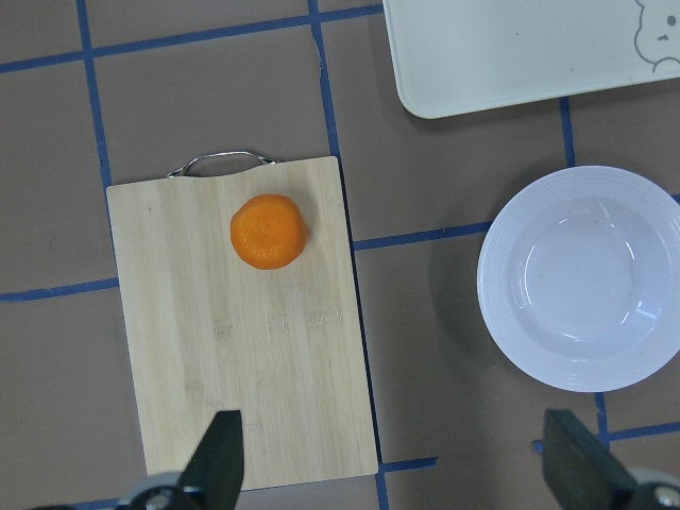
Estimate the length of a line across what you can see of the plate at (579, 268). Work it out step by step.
Real size ≈ 22.3 cm
Endpoints: (578, 167), (578, 390)
Size in pixels = 390 − 167 = 223 px
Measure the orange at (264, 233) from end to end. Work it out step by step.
Real size ≈ 6.9 cm
Endpoints: (234, 249), (301, 215)
Size in pixels = √((301 − 234)² + (249 − 215)²) = 75 px
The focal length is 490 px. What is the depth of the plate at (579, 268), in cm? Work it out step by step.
Depth = focal length × real size / size in pixels = 490 × 22.3 / 223 = 49.0 cm
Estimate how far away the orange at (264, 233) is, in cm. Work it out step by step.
Depth = focal length × real size / size in pixels = 490 × 6.9 / 75 = 45.1 cm
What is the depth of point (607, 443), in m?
0.524
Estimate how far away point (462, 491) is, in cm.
52.9
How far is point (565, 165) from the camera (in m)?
0.513
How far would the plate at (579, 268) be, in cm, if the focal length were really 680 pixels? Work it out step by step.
Depth = focal length × real size / size in pixels = 680 × 22.3 / 223 = 68.0 cm
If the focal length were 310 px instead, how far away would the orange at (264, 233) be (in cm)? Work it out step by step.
Depth = focal length × real size / size in pixels = 310 × 6.9 / 75 = 28.5 cm
